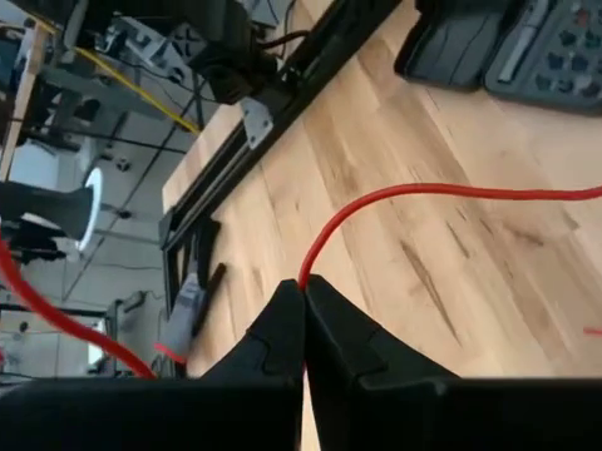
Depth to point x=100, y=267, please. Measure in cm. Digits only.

383.8

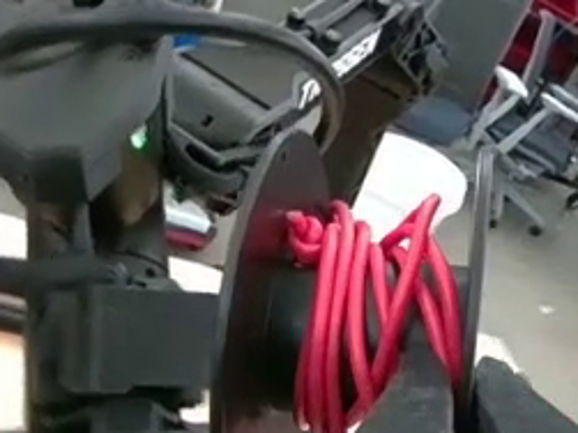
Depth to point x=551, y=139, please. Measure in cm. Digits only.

388.6

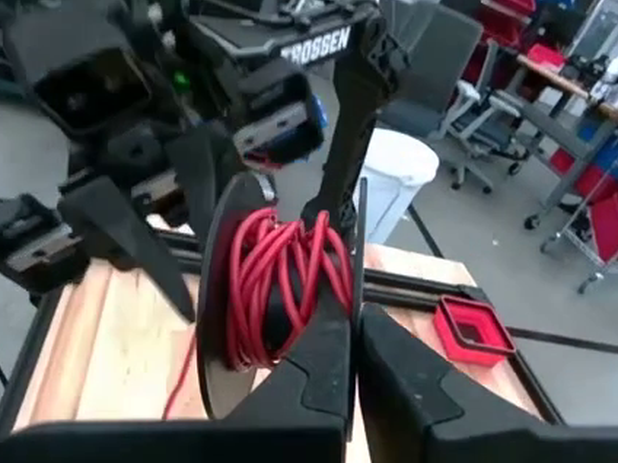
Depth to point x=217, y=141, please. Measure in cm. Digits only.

21.5

